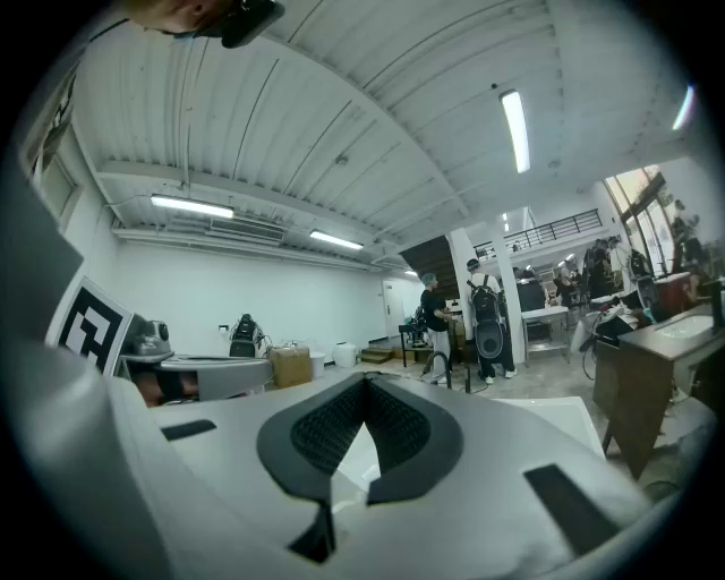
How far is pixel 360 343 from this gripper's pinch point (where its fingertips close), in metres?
4.664

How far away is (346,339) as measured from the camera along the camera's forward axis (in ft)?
13.816

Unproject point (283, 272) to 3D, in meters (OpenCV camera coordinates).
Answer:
(-1.773, -0.274, 3.501)

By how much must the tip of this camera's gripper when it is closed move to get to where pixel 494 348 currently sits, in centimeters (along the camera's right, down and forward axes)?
(152.5, 69.0, 152.4)

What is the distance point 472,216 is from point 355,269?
10.720 feet

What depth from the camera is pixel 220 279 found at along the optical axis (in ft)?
8.521

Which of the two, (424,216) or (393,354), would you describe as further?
(393,354)

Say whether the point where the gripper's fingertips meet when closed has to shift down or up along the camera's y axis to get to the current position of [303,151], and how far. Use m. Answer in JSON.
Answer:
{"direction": "up", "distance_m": 1.505}

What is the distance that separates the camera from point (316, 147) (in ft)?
4.861

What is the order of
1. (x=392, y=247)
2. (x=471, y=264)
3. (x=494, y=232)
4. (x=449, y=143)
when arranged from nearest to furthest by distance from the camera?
(x=449, y=143)
(x=471, y=264)
(x=494, y=232)
(x=392, y=247)

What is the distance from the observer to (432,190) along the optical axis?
235.1 cm

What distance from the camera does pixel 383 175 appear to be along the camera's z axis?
6.570 ft

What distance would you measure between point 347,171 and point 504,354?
3111 mm

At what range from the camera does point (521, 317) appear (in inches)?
81.36

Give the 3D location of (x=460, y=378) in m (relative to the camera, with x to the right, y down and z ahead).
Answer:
(1.393, 1.370, 2.089)

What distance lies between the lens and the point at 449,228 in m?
3.071

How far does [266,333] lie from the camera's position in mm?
2995

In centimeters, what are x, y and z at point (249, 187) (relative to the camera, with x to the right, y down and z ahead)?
(-147.2, -125.0, 175.1)

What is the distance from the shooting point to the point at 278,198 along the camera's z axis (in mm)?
2017

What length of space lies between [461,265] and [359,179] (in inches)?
106.25

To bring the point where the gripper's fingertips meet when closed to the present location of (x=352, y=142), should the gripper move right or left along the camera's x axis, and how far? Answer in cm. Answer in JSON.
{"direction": "left", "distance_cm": 11.8}

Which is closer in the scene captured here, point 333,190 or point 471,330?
point 333,190

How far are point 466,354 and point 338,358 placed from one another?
2.639 metres

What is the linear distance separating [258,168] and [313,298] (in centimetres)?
283.8

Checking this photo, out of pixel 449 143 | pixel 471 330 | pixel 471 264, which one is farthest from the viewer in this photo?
pixel 471 330

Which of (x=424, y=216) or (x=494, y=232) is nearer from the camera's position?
(x=494, y=232)

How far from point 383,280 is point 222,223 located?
15.120 ft
